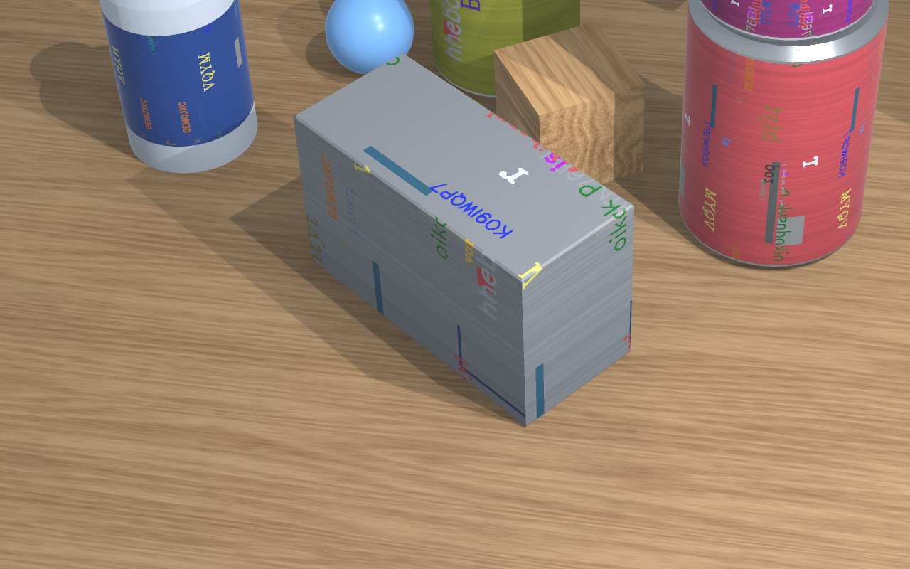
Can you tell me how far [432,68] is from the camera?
2.885ft

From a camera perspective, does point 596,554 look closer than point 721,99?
Yes

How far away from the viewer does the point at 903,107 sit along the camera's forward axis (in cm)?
84.5

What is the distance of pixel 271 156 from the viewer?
84.1cm

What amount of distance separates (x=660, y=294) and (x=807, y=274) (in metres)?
0.060

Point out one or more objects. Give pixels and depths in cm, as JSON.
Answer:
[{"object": "ball", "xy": [368, 32], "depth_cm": 85.0}, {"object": "cube", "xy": [575, 99], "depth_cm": 78.5}]

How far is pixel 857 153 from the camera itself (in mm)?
747

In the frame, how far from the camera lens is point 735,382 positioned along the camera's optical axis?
28.91 inches

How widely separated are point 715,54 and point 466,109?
0.095 meters

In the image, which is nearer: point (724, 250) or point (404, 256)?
point (404, 256)

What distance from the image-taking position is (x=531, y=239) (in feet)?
2.243

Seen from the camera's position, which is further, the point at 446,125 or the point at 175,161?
the point at 175,161

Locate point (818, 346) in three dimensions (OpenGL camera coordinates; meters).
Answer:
(0.139, -0.024, -0.746)

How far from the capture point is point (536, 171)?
70.9cm

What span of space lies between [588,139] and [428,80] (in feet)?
0.271

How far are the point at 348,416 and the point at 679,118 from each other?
0.217 m

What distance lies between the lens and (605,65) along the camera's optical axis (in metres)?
0.800

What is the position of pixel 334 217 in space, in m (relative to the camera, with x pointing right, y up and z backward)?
(-0.047, 0.026, -0.757)
